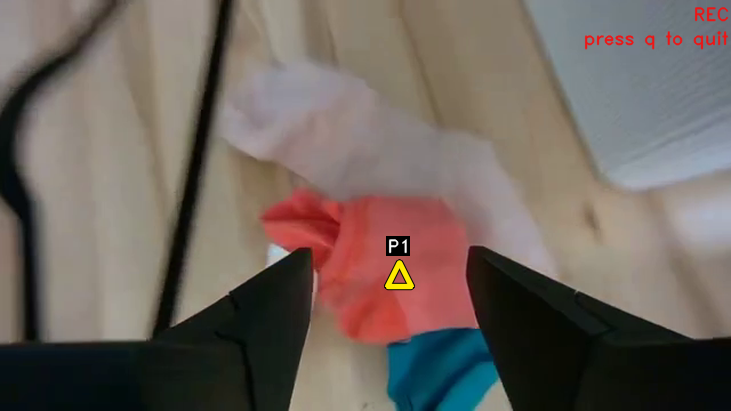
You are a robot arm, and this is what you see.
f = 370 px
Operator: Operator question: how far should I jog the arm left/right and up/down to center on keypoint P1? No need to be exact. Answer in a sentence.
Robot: Move 10 mm to the right and 54 mm down to align with keypoint P1.
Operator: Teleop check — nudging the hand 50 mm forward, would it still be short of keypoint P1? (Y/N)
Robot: Y.
